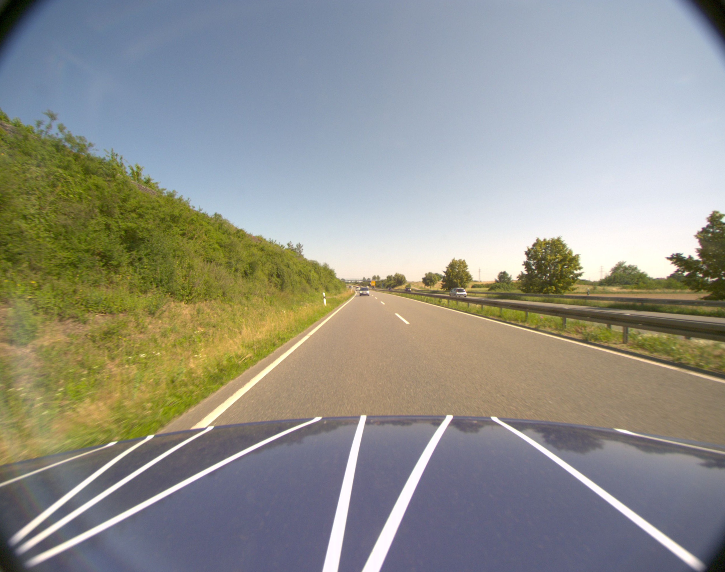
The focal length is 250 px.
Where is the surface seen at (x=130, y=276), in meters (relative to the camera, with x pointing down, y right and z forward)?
(-0.41, -7.48, 8.15)

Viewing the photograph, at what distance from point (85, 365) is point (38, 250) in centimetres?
339

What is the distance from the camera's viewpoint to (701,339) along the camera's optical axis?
473cm

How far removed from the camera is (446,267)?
58.9 metres

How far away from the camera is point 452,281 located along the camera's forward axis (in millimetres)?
58264

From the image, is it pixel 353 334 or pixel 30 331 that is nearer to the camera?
pixel 30 331

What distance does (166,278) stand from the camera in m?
9.23

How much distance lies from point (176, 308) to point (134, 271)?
174cm

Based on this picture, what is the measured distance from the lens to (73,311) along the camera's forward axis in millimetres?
6085

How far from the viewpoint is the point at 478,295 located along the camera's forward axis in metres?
38.5

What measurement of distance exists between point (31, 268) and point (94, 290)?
1.37 m

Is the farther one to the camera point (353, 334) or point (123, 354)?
point (353, 334)

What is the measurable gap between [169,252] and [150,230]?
4.07ft

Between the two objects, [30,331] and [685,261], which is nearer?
[30,331]

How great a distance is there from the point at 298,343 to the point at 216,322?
4532 mm

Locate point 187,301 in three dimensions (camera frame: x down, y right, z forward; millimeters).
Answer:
(480, -6844, 9866)

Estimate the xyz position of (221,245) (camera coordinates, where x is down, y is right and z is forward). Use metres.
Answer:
(-2.39, -7.92, 14.21)

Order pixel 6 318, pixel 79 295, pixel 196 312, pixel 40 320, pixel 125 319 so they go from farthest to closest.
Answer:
1. pixel 196 312
2. pixel 125 319
3. pixel 79 295
4. pixel 40 320
5. pixel 6 318

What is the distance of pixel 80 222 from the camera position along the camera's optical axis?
6.76 metres

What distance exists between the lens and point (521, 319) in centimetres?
1084

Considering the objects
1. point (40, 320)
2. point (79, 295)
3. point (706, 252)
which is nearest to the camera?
point (40, 320)

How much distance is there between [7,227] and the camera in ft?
17.8

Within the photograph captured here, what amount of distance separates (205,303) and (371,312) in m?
9.04
